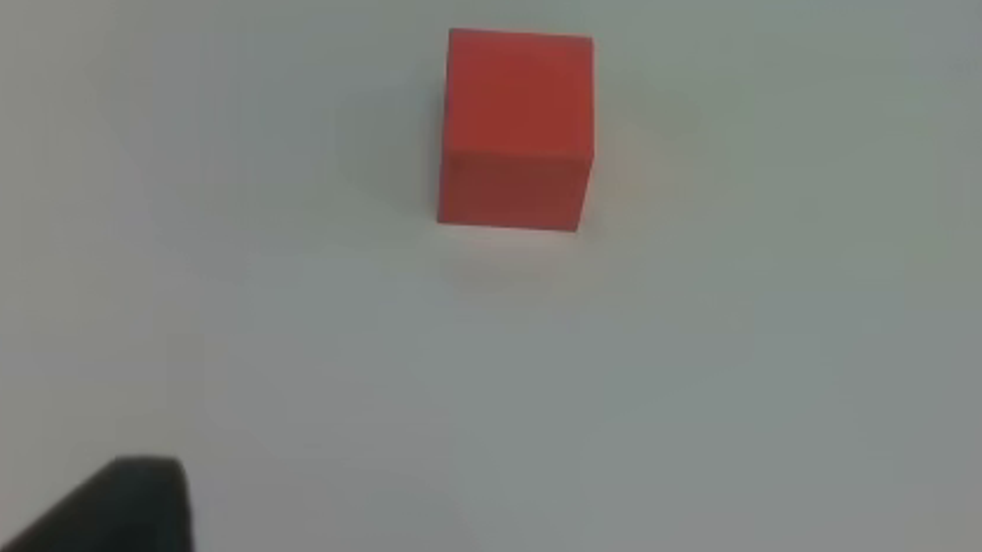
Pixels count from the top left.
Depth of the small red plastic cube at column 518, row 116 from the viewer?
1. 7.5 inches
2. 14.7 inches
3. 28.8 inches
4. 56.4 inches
2
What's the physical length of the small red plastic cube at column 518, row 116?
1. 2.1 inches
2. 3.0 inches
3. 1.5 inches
1
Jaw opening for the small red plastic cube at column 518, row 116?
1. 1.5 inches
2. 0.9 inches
1
